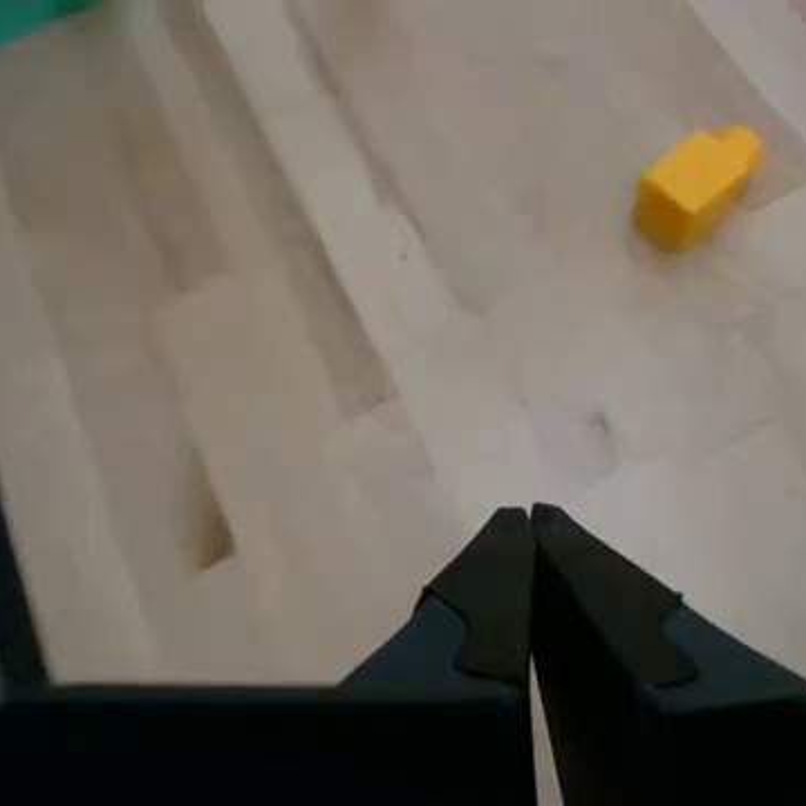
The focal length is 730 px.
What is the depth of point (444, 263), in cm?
35.2
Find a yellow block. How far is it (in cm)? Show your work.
Location: (697, 180)
Opposite edges: (647, 237), (744, 129)
Apparent size = sqrt((744 - 647)^2 + (237 - 129)^2) = 145 px
Actual size ≈ 6.4 cm
Distance from the camera = focal length * actual size / apparent size = 730 * 6.4 / 145 = 32.2 cm
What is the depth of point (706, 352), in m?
0.326
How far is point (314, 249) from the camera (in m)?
0.361
